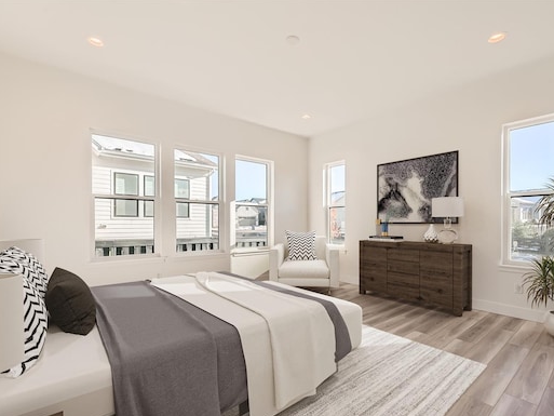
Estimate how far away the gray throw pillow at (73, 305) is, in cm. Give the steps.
Opposite edges: (69, 271), (69, 333)
Actual span ~ 32.3 cm
Span in the image = 333 - 271 = 62 px
Focal length ~ 280 px
Distance from the camera = focal length * actual span / span in the image = 280 * 32.3 / 62 = 145.9 cm
